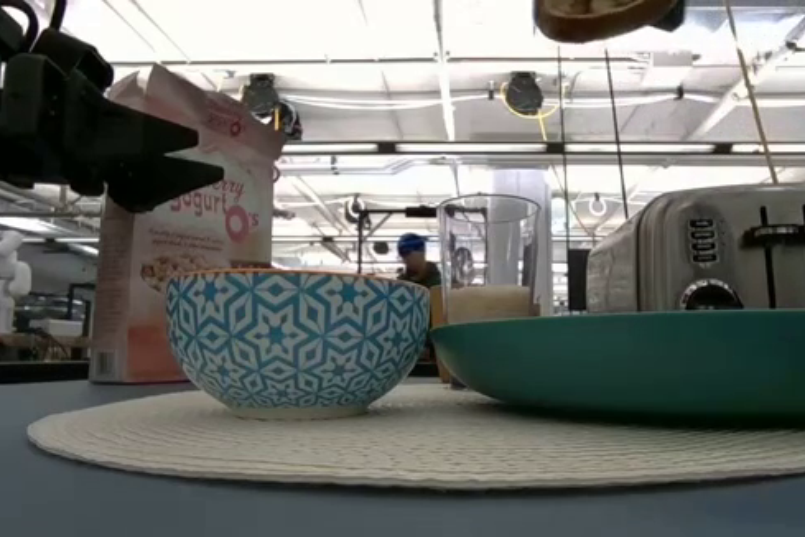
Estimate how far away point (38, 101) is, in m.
0.325
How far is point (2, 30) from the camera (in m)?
0.411
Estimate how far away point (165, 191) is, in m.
0.463
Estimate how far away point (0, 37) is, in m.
0.410
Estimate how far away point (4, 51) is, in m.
0.415
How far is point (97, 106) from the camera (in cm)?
36.3
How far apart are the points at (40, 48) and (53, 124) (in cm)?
9.8
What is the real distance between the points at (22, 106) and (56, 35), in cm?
11.1
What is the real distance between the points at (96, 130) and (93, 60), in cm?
9.0
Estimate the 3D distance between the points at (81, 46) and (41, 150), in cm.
11.7
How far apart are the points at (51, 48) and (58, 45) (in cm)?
0.5
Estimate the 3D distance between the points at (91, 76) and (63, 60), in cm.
2.6
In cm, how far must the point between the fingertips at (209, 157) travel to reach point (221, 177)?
3.9
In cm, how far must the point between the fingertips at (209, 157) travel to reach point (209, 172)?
4.1
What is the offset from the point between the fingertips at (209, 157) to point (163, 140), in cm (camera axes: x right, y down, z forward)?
-0.8, 0.2, -5.1
